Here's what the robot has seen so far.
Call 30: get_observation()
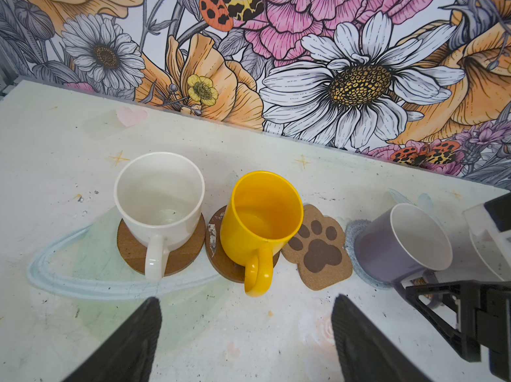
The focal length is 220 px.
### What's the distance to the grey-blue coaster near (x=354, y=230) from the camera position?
38.6 centimeters

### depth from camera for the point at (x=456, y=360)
32.2 centimeters

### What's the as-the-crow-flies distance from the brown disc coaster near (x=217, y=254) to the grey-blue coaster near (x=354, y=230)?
24.0 centimeters

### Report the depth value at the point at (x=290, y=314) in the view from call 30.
29.3 centimeters

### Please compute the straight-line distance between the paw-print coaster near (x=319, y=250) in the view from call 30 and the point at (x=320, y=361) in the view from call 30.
13.1 centimeters

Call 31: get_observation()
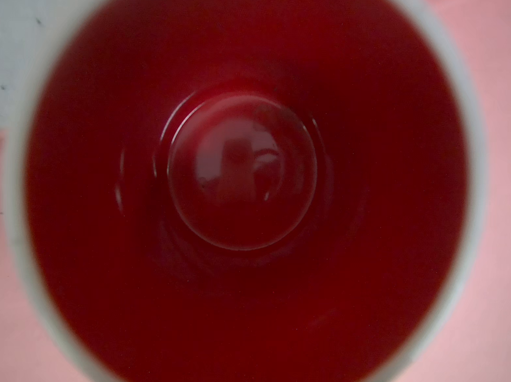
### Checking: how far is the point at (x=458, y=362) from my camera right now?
15.2 centimeters

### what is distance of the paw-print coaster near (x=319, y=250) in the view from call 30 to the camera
34.7 centimeters

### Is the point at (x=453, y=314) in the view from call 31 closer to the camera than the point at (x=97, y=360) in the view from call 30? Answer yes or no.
No

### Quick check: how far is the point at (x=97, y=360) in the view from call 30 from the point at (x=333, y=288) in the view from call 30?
32.0 centimeters

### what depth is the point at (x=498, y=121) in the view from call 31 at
12.7 centimeters

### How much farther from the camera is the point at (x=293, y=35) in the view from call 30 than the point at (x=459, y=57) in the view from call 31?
22.2 centimeters

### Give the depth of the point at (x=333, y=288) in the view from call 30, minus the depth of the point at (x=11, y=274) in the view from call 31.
21.2 centimeters

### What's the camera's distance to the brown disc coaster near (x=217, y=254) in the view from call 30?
29.4 centimeters

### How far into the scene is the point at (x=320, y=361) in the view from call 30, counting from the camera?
27.5 centimeters

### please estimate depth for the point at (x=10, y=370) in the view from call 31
12.4 centimeters

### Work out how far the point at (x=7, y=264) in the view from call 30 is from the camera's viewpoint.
23.7 centimeters

